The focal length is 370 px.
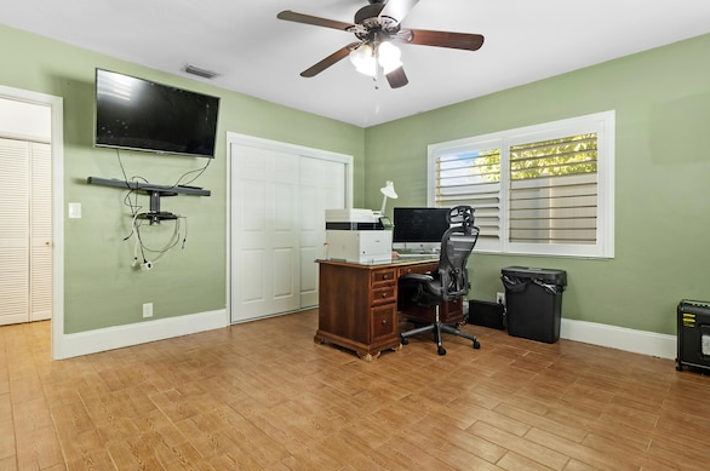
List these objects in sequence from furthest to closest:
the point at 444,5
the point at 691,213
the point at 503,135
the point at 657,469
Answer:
the point at 503,135 → the point at 691,213 → the point at 444,5 → the point at 657,469

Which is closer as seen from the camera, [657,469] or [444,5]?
[657,469]

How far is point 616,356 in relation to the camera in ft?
10.3

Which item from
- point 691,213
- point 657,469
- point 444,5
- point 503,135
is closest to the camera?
point 657,469

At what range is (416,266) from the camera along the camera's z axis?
11.6 ft

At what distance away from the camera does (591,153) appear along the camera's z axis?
138 inches

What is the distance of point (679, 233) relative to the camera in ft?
9.97

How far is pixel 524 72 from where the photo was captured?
361cm

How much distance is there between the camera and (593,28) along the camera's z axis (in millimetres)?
2830

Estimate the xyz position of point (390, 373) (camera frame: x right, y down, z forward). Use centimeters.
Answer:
(27, 104, 277)

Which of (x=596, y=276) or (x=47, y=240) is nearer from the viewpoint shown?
(x=596, y=276)

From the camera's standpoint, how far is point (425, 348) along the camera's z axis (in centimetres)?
336

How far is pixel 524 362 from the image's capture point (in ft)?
9.89

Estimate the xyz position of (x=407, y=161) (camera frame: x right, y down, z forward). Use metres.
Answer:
(0.71, -0.99, 5.00)

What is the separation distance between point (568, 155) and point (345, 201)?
2842 mm

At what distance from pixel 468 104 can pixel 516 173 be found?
103 centimetres

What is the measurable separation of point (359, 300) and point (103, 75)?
8.97 feet

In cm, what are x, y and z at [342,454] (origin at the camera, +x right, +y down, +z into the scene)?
(-6, 107, 178)

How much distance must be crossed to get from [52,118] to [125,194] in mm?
777

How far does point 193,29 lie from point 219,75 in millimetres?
846

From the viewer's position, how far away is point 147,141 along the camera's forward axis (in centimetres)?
325

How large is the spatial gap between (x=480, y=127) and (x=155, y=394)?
158 inches
